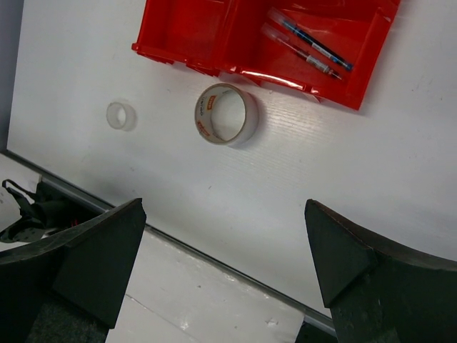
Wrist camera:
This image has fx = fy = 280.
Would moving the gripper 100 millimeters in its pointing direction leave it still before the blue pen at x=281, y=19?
Yes.
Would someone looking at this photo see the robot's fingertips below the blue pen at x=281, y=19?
Yes.
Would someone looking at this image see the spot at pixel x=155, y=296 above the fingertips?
No.
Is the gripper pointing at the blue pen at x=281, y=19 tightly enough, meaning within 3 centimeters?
No.
